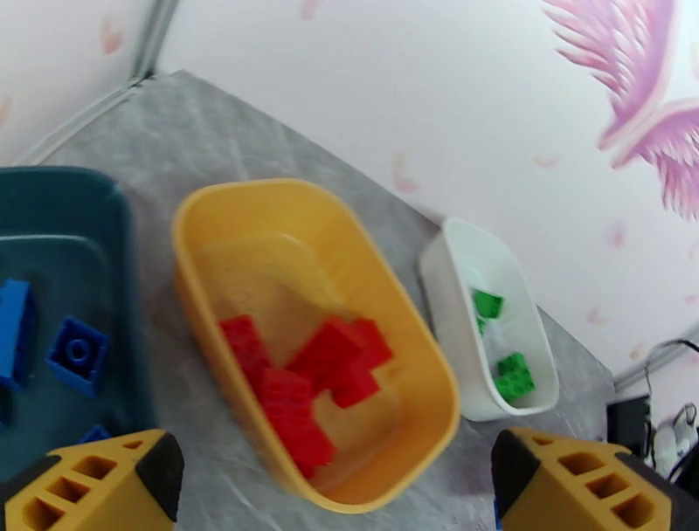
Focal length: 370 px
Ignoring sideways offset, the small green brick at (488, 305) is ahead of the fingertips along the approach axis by 32.0 centimetres.
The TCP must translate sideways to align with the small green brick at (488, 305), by 19.3 centimetres to the right.
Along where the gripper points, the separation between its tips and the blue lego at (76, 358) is 6.6 centimetres.
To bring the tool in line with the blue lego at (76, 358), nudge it left.
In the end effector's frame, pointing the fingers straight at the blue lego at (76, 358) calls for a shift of 15.2 centimetres to the left and 3.3 centimetres down.
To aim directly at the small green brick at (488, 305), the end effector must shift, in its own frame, down.
